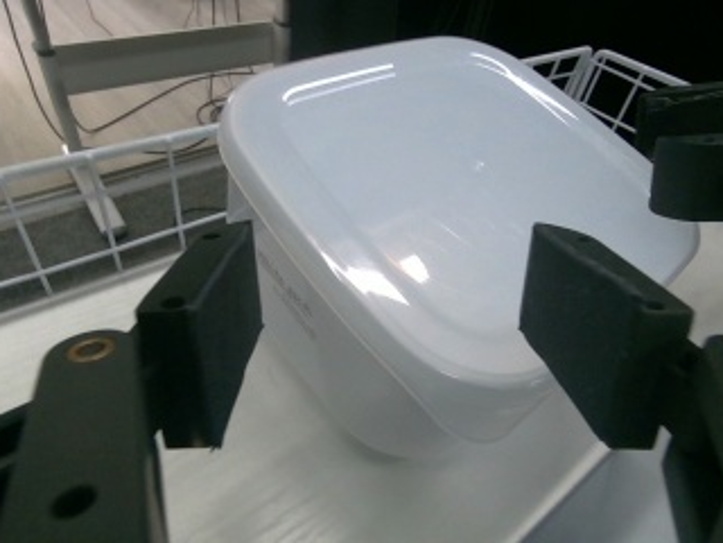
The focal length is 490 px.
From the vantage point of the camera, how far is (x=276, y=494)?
0.314 m

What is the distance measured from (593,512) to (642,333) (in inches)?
13.27

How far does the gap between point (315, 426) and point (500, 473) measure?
0.134 meters

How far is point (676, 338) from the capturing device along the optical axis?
7.4 centimetres

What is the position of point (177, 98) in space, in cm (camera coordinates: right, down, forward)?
(-75.1, -70.6, 197.9)

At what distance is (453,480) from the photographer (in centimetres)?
33.4

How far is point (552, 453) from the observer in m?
0.358

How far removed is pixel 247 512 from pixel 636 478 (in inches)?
11.18

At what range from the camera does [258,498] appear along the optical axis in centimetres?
31.1

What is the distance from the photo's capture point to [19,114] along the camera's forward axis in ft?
5.764

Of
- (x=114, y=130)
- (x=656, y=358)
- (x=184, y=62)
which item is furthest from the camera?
(x=114, y=130)

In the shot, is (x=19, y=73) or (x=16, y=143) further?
(x=19, y=73)

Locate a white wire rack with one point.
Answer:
(16,213)

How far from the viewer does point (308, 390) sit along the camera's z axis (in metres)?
0.370

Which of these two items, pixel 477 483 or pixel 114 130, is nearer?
pixel 477 483

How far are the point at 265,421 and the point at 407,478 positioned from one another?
0.350 ft

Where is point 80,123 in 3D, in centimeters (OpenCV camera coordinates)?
(-100.6, -53.0, 172.7)

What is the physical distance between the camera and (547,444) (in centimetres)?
36.3
